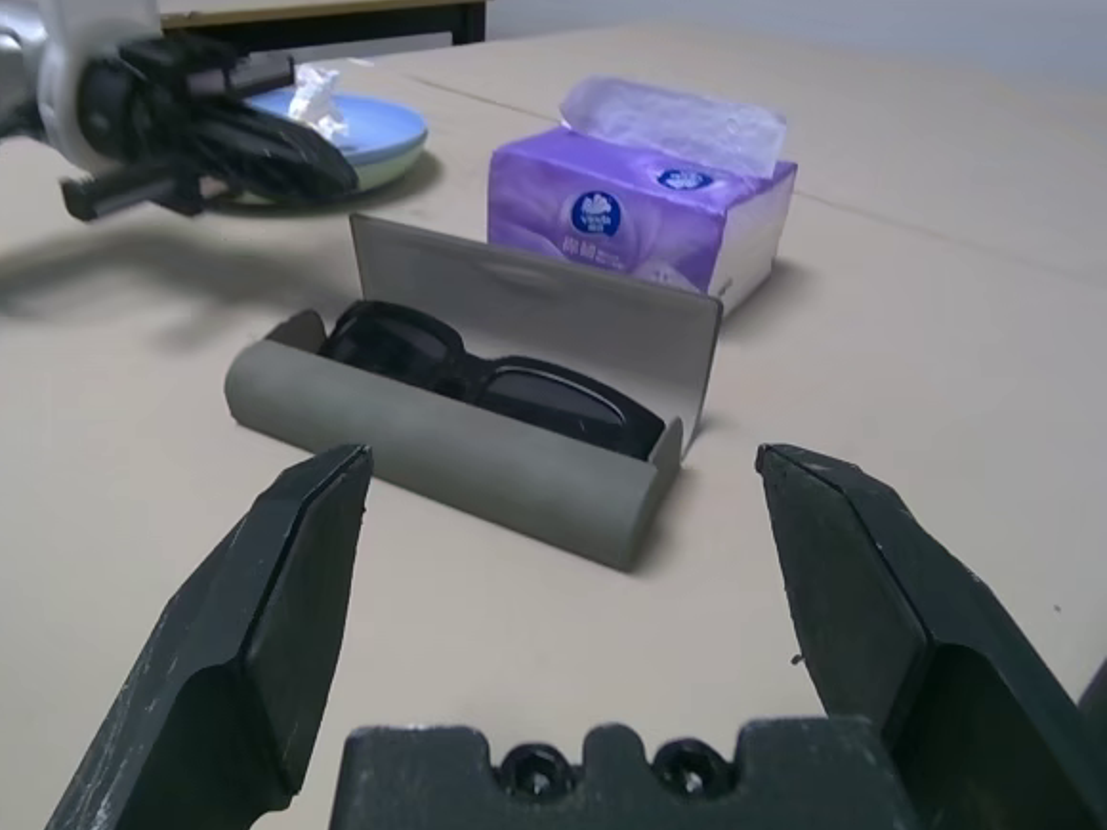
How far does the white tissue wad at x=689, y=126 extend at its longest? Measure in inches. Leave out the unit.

4.2

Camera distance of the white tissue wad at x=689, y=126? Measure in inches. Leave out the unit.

13.6

